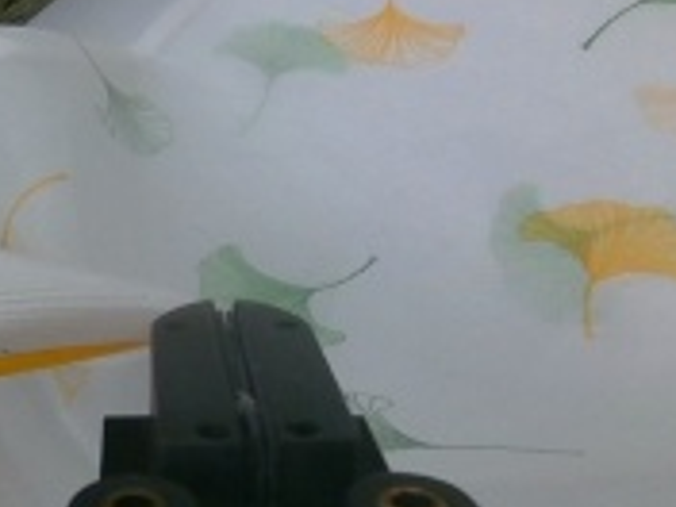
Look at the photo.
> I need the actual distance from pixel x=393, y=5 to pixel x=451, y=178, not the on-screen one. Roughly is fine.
9 cm.
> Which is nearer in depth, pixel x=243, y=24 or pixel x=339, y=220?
Pixel x=339, y=220.
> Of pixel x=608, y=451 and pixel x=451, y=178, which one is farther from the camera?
Pixel x=451, y=178.
